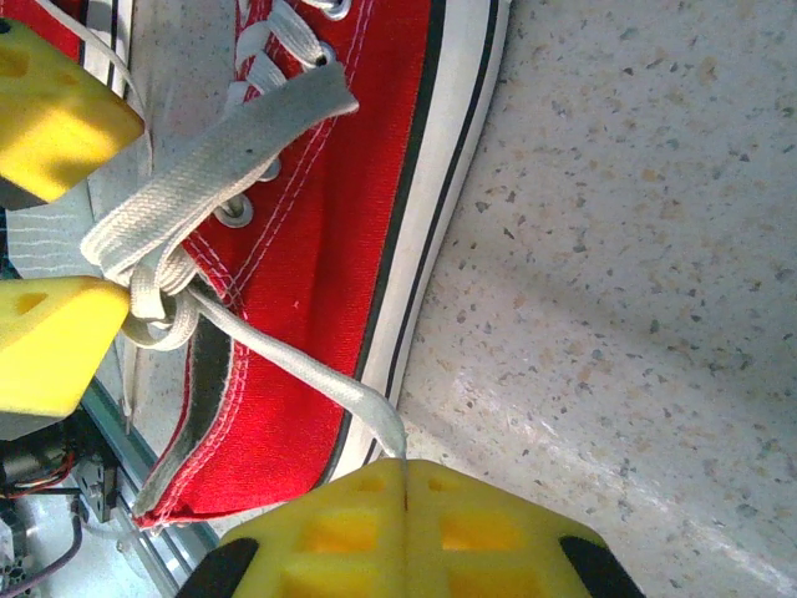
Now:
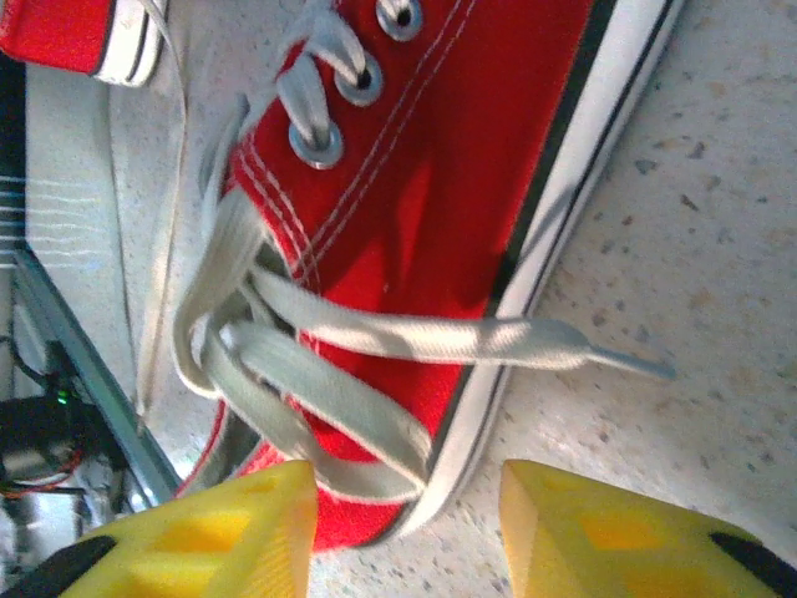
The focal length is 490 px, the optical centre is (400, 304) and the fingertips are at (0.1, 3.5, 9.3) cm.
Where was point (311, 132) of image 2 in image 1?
[229, 205]
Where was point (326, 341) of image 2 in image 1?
[254, 351]
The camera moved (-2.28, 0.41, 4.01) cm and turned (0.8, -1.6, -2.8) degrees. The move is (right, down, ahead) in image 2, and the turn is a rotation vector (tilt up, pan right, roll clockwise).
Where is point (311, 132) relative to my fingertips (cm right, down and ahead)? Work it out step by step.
Match in image 1: (229, 205)
Lens distortion: small
With the camera's turn undone = (229, 205) rotated by (-0.8, 1.6, 2.8) degrees = (249, 205)
Parallax in y = 205 - 132 = 73 px
Pixels from centre = 205 - 304 = -99 px
Depth = (focal length · move down - pixels from centre · move ahead) / parallax = (490 · 0.41 - (-99) · 4.01) / 73 = (200.9 - (-396.99)) / 73 = 597.89 / 73 = 8.2 cm
Right of the camera = (x - centre x) · depth / focal length = (311 - 400) · 8.2 / 490 = -1.5 cm
Down from the camera = (y - centre y) · depth / focal length = (132 - 304) · 8.2 / 490 = -2.9 cm
Offset = (right, down, depth) - fingertips = (-1.5, -2.9, 8.2) - (0.1, 3.5, 9.3) = (-1.6, -6.4, -1.1) cm
If I closed now, would that point be between the fingertips? no
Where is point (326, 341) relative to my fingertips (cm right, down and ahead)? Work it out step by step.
Match in image 1: (254, 351)
Lens distortion: small
With the camera's turn undone = (254, 351) rotated by (-0.8, 1.6, 2.8) degrees = (266, 351)
Parallax in x = 266 - 326 = -60 px
Pixels from centre = 266 - 400 = -134 px
Depth = (focal length · move right - pixels from centre · move ahead) / parallax = (490 · (-2.28) - (-134) · 4.01) / (-60) = (-1117.2 - (-537.34)) / (-60) = -579.86 / (-60) = 9.7 cm
Right of the camera = (x - centre x) · depth / focal length = (326 - 400) · 9.7 / 490 = -1.5 cm
Down from the camera = (y - centre y) · depth / focal length = (341 - 304) · 9.7 / 490 = 0.7 cm
Offset = (right, down, depth) - fingertips = (-1.5, 0.7, 9.7) - (0.1, 3.5, 9.3) = (-1.6, -2.8, 0.4) cm
If I closed now, would that point be between the fingertips? no
